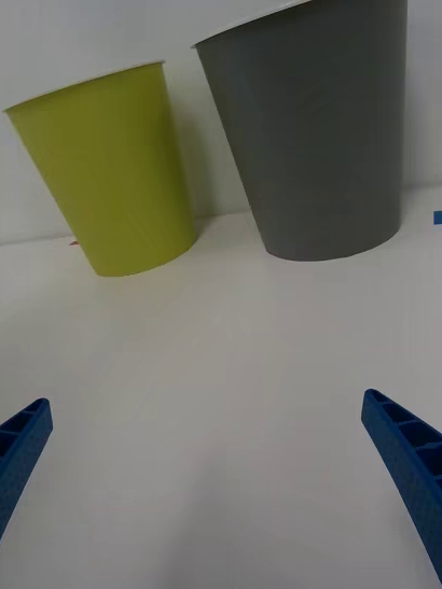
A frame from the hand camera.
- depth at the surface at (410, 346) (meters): 0.298
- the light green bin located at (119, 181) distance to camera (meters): 0.481
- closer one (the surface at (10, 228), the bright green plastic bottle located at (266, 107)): No bright green plastic bottle in view
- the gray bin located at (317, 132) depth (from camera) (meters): 0.373
